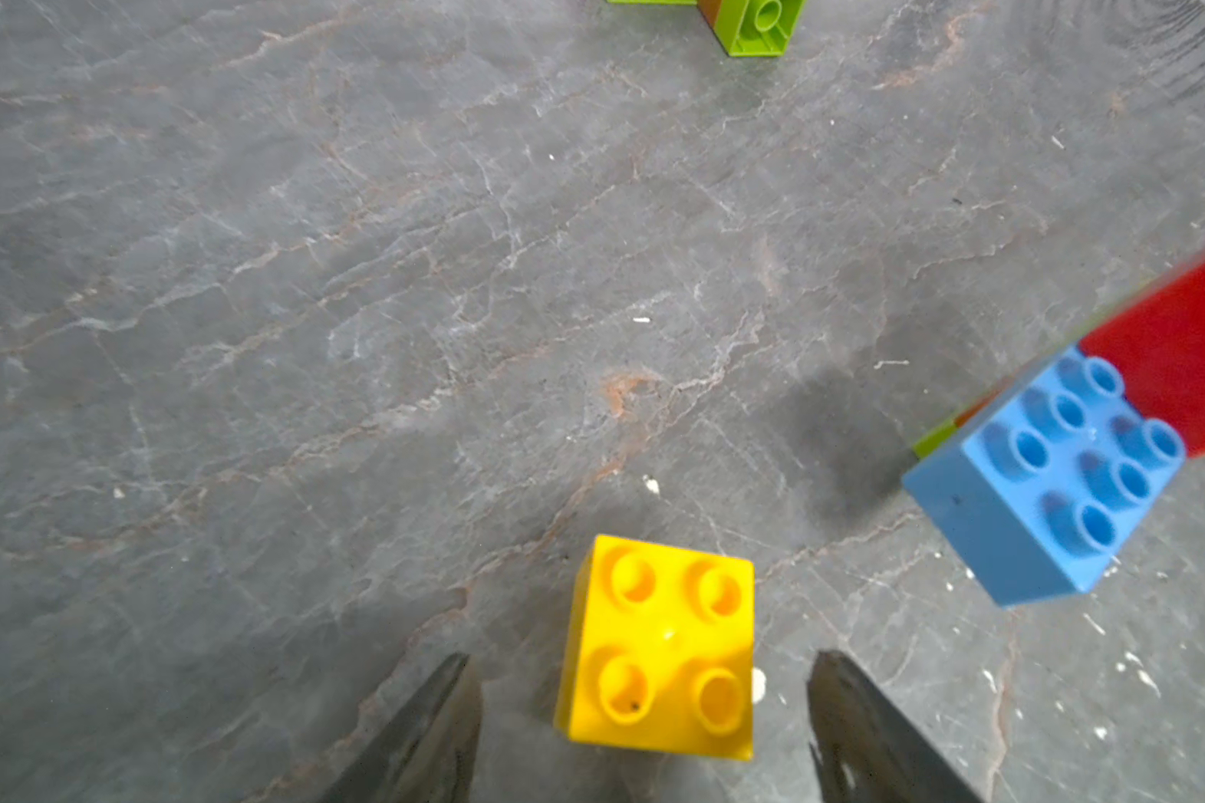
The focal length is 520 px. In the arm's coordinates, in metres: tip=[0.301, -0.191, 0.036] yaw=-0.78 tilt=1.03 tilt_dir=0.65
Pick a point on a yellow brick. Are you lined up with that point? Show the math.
Yellow brick: at (663, 652)
Going straight down, the gripper lands at: (644, 696)
Offset right in the image ≈ 0.001 m
Offset up in the image ≈ 0.006 m
Image right, in the arm's axes = (cos(yaw), sin(yaw)) = (cos(-0.78), sin(-0.78)) = (0.711, -0.703)
Image up, in the arm's axes = (-sin(yaw), cos(yaw)) = (0.703, 0.711)
Move = offset right · image right + offset up · image up = 0.001 · (0.711, -0.703) + 0.006 · (0.703, 0.711) = (0.005, 0.004) m
Target = tip + move = (0.301, -0.191) + (0.005, 0.004) = (0.306, -0.187) m
Distance to move = √(0.005² + 0.004²) = 0.006 m
Lined up (within 0.02 m)? 0.006 < 0.02, so yes
